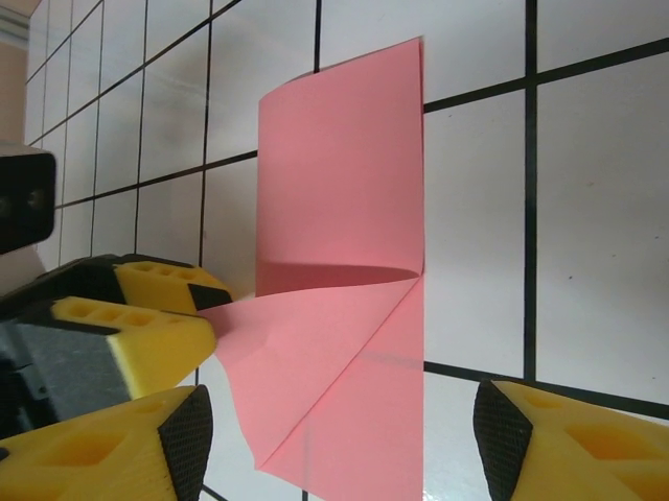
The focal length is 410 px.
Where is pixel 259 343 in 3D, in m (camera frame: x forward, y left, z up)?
(0.207, 0.037, -0.045)

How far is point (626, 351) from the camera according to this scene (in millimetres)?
115

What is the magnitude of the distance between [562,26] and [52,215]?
0.739 ft

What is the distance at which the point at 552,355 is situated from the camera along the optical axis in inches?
5.04

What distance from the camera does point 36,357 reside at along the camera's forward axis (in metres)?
0.152

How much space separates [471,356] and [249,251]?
0.135 metres

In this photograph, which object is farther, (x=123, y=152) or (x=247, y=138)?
(x=123, y=152)

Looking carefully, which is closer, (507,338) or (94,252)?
(507,338)

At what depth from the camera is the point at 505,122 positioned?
5.55 inches

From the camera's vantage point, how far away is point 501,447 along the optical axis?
3.16 inches

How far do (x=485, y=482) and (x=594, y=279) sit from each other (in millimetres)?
77

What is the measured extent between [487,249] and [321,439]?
0.115 m

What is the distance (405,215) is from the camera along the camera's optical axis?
6.53 inches

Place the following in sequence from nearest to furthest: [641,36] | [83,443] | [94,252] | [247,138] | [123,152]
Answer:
[83,443], [641,36], [247,138], [123,152], [94,252]

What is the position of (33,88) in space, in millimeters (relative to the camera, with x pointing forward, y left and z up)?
(576, 423, 235)

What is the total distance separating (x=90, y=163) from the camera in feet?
1.343

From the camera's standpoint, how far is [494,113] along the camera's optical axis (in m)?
0.143

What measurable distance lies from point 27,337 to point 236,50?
7.53 inches

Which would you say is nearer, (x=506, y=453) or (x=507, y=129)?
(x=506, y=453)

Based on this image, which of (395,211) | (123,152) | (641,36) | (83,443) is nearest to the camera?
(83,443)

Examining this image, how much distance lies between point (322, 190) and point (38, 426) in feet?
0.513

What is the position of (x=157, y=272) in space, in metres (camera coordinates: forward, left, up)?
(0.212, 0.091, -0.009)

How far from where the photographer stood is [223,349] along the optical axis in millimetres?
207
